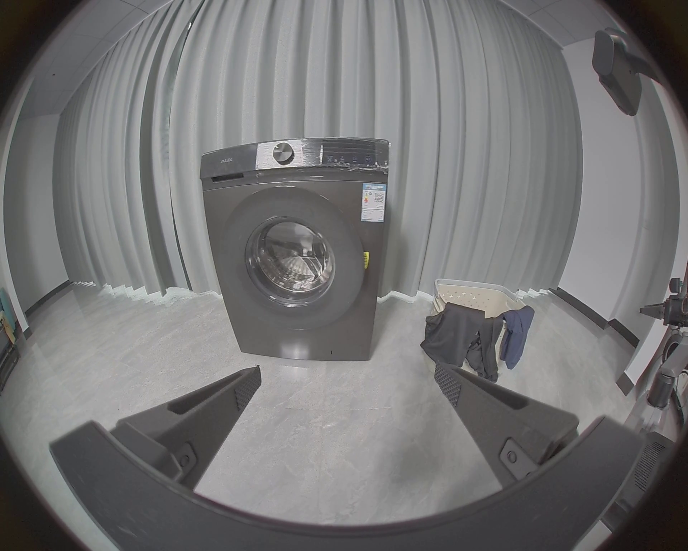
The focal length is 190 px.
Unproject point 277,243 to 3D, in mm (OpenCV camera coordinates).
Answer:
(-222, -108, 603)

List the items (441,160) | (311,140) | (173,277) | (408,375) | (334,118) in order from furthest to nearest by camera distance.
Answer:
(173,277) → (441,160) → (334,118) → (408,375) → (311,140)

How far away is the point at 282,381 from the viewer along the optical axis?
0.673 metres

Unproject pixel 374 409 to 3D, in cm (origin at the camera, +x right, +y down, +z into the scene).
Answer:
(11.1, 48.2, 57.4)

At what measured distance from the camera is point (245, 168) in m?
0.459

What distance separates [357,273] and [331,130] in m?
0.856

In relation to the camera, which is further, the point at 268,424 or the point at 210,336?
the point at 210,336

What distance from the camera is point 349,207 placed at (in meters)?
0.518

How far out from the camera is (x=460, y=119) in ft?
2.612

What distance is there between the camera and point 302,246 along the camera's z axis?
0.598 metres

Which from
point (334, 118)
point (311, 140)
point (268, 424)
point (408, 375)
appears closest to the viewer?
point (311, 140)

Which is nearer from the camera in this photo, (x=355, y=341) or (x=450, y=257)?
(x=355, y=341)

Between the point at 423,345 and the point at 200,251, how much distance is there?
1.471 metres

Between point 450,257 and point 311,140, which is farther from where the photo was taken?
point 450,257

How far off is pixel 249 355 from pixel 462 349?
891mm

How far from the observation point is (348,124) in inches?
33.88

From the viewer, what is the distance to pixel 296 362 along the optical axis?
76.9 centimetres

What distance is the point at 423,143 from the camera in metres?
0.907

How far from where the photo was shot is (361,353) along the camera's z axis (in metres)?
0.751

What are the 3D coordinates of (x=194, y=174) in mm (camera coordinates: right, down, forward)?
(-954, -647, 904)

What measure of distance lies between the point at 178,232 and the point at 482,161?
2093 mm

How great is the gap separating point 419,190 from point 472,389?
3.891ft

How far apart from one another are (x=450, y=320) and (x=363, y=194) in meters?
0.497
